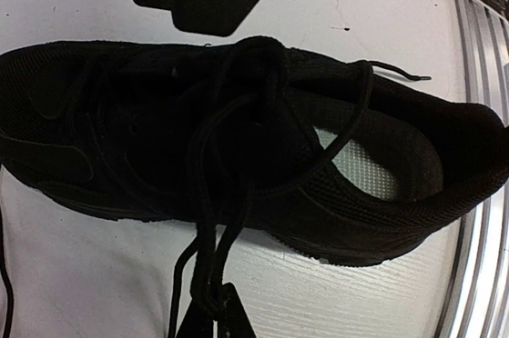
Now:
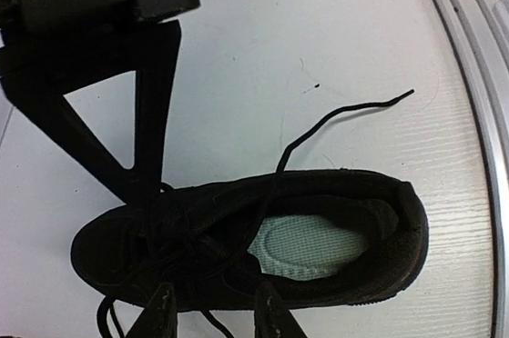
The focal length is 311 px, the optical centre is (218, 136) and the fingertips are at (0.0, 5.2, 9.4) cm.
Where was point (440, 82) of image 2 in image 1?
[450, 89]
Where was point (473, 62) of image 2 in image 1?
[481, 91]
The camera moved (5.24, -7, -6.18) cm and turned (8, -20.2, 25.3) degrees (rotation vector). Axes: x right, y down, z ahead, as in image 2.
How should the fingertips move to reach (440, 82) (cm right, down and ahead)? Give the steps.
Same point in image 1: (450, 89)
Lens distortion: too large to triangulate
Estimated depth ≈ 21.6 cm
Right of the camera ≈ 18.9 cm
Down from the camera ≈ -4.6 cm
Offset = (right, down, depth) - fingertips = (18.9, -4.6, 21.6) - (0.0, 5.2, 9.4) = (18.9, -9.8, 12.2) cm
Between the fingers? no
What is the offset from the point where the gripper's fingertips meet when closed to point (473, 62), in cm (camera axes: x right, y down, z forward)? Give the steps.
Same point in image 1: (481, 91)
Lens distortion: too large to triangulate
Estimated depth ≈ 19.9 cm
Right of the camera ≈ 21.8 cm
Down from the camera ≈ -6.4 cm
Offset = (right, down, depth) - fingertips = (21.8, -6.4, 19.9) - (0.0, 5.2, 9.4) = (21.8, -11.6, 10.5) cm
Between the fingers? no
